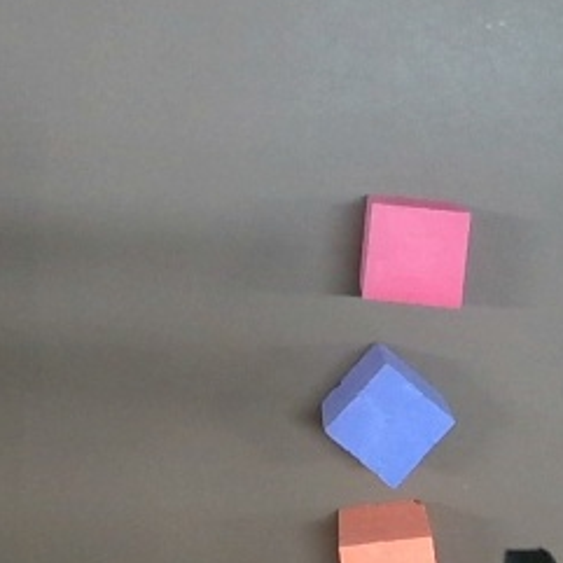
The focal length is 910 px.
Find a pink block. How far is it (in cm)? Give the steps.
Position in the image: (416, 241)
Edges: (363, 246), (465, 256)
Apparent size = √((465 − 363)² + (256 − 246)²) = 102 px
Physical size ≈ 6.1 cm
Distance from the camera = focal length × physical size ÷ apparent size = 910 × 6.1 ÷ 102 = 54.4 cm
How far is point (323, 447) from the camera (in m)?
0.619
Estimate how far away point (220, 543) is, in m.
0.630
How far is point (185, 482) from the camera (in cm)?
62.5
